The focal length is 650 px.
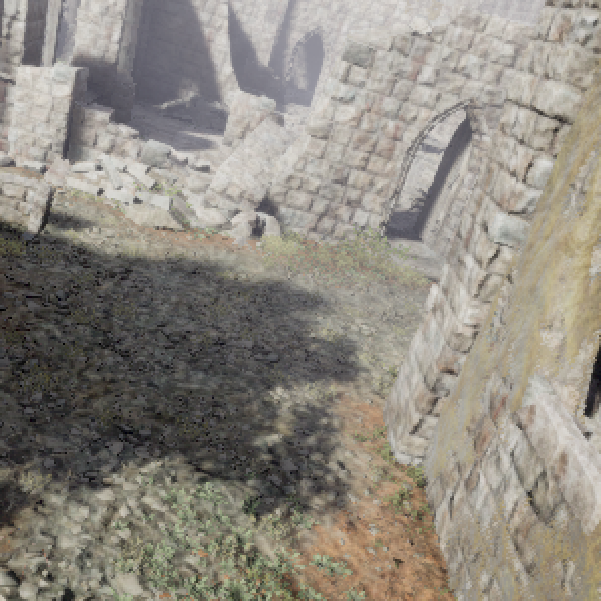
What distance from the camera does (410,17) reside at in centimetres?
3377

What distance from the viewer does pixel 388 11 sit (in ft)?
110

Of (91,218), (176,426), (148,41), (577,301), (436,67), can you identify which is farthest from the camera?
(148,41)

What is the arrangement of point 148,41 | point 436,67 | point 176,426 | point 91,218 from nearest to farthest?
point 176,426, point 91,218, point 436,67, point 148,41

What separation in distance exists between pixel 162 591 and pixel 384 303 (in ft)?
31.7

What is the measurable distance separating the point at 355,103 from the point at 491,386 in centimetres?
1038

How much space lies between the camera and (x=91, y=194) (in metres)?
15.1

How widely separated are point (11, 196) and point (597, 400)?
10881 mm

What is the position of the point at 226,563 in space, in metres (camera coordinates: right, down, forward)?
(-0.74, 2.59, 6.24)

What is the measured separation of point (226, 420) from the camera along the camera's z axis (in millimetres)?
8523

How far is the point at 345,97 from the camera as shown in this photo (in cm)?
1593

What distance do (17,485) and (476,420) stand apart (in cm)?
504

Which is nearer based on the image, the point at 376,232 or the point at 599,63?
the point at 599,63

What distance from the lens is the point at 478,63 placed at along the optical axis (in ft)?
51.7

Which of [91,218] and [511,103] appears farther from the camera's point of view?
[91,218]

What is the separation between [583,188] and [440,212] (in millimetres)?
11393

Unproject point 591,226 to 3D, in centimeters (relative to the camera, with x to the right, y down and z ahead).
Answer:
(283, -71, 648)

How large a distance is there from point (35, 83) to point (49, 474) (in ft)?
38.6

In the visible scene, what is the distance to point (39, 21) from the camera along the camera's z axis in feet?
52.8

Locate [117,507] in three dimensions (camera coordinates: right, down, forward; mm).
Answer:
(-1910, 2153, 6562)

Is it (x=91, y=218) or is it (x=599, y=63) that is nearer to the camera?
(x=599, y=63)

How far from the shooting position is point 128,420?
7920 mm

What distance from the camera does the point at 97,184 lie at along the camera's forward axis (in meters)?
15.6
